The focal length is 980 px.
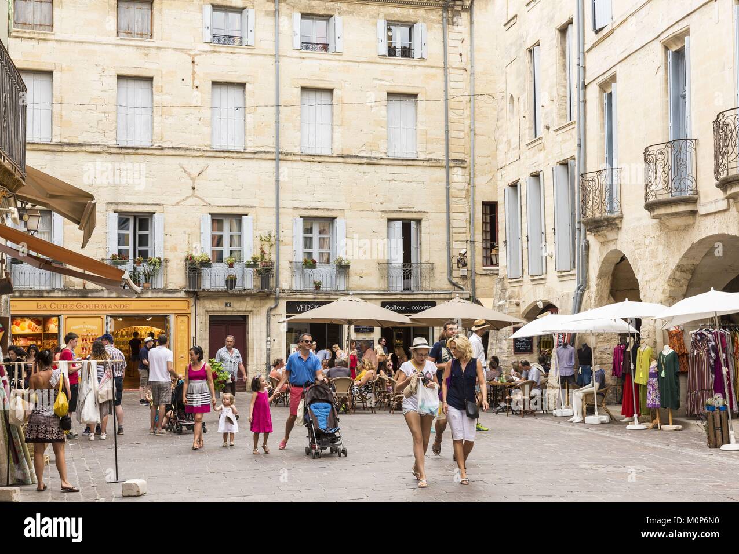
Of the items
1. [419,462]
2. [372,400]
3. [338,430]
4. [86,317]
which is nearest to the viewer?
[419,462]

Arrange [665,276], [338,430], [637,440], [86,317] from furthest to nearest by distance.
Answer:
[86,317] → [665,276] → [637,440] → [338,430]

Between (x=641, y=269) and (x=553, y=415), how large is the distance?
3548mm

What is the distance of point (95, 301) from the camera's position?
94.1 ft

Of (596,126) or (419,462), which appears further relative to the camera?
(596,126)

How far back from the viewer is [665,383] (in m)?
16.3

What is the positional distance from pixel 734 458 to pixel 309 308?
747 inches

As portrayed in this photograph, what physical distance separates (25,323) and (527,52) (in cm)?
1593

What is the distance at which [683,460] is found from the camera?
1239 centimetres

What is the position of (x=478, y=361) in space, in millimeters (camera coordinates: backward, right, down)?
(-10537, 1171, 906)

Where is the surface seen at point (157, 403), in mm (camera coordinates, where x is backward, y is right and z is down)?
(-15968, -3443, 2061)

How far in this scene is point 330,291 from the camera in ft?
100

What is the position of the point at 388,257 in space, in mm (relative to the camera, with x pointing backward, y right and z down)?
(-31327, 592, -639)

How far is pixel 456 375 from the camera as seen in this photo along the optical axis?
10.3 m

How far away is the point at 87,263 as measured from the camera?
11272 millimetres

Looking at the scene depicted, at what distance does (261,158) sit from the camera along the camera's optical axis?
3027 cm

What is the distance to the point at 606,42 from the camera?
20.5 metres

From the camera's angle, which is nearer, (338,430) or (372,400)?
(338,430)

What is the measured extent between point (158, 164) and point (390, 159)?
7276 mm

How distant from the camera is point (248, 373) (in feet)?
98.2

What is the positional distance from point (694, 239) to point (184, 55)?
18223 millimetres

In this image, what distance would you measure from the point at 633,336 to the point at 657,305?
261cm
